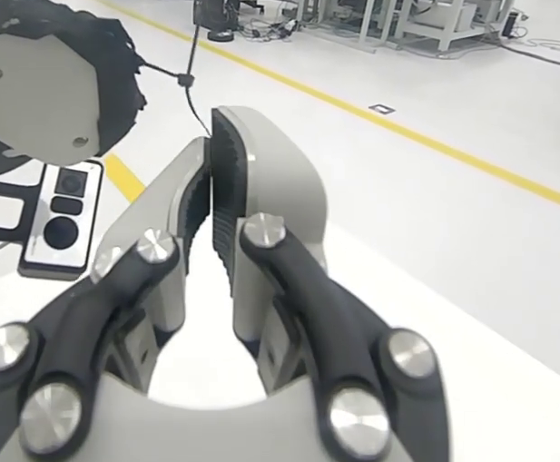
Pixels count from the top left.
the spot at <314, 143> distance to camera:
2.1 metres
depth difference (the spot at <331, 159> farther than the spot at <559, 357>):
0.6 metres
closest to lens, the spot at <505, 335> or the spot at <26, 250>:
the spot at <26, 250>
